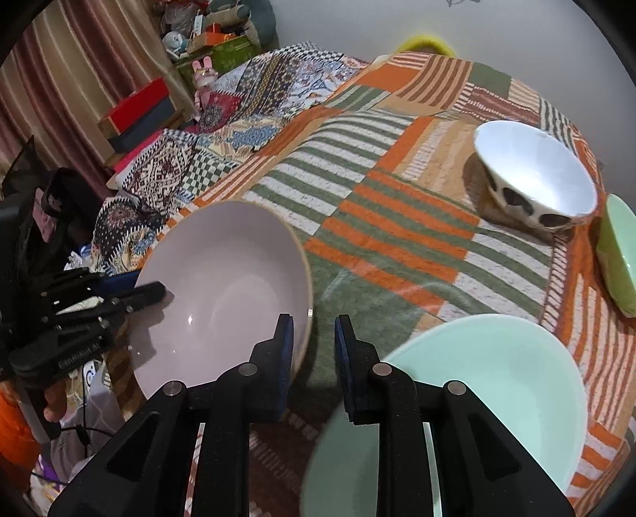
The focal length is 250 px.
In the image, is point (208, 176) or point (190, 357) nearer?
point (190, 357)

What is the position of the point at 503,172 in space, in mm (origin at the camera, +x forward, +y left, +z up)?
(192, -194, 91)

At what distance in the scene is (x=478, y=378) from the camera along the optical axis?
111 mm

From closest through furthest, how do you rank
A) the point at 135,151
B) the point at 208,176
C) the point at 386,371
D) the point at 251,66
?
1. the point at 386,371
2. the point at 208,176
3. the point at 135,151
4. the point at 251,66

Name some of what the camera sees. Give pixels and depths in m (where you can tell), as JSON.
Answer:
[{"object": "large pale pink bowl", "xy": [223, 286], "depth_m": 0.171}, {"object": "patterned quilt", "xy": [223, 131], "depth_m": 0.530}, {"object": "light green bowl", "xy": [619, 258]}, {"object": "curtain", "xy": [79, 79]}]

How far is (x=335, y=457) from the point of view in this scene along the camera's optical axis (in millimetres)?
90

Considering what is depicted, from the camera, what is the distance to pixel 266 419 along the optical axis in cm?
6.1

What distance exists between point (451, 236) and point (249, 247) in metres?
0.156

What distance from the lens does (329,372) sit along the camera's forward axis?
0.481ft

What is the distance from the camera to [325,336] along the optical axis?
15.9 centimetres

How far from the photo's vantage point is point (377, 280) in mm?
172

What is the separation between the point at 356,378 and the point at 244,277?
11.7 centimetres

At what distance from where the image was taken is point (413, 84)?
0.434m

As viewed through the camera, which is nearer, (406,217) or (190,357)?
(190,357)

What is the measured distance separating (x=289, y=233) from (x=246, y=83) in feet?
2.568

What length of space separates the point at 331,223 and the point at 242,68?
78.6 cm

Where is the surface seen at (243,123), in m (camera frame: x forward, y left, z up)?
(0.583, 0.203, 0.373)

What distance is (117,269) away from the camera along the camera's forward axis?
0.398m
